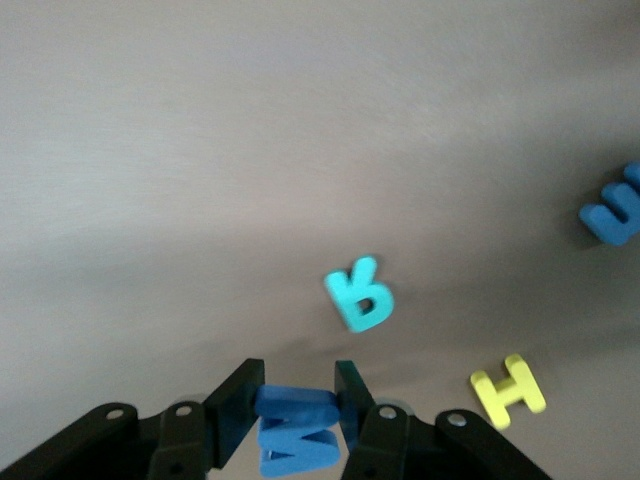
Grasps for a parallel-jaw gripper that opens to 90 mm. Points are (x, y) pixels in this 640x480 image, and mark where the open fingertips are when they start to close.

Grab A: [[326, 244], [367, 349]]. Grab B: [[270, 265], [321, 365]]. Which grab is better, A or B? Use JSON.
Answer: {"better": "A", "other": "misses"}

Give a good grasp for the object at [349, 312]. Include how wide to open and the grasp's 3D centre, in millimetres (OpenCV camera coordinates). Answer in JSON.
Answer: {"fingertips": [[319, 312], [402, 270]], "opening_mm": 47, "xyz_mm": [19, 24, 196]}

